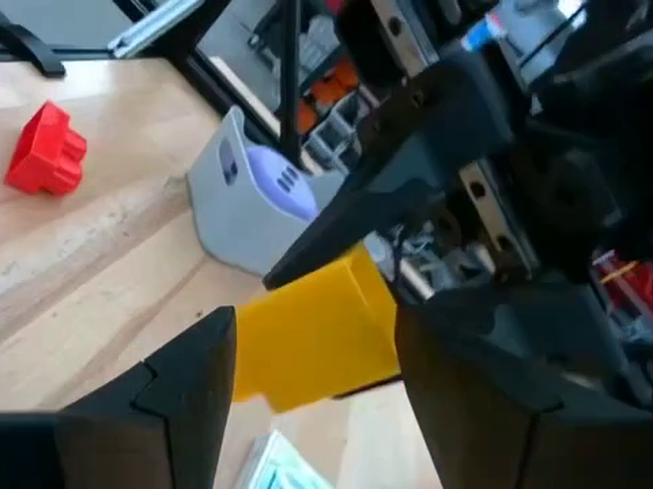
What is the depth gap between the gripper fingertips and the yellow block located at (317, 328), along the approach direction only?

0.6 cm.

